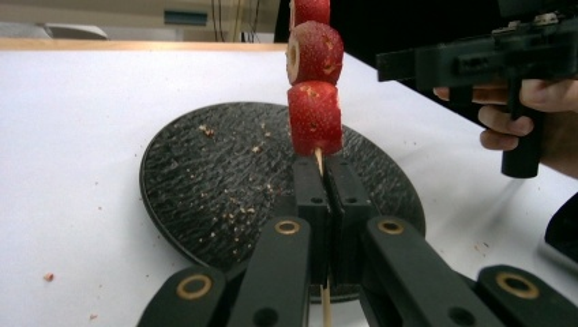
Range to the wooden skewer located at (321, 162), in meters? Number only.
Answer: 0.11
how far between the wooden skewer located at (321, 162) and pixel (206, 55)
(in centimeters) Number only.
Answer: 37
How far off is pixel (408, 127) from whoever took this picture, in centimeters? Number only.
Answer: 40
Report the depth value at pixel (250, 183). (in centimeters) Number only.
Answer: 22
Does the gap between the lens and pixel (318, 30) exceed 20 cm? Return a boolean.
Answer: false
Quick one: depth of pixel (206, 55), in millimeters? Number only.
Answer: 422
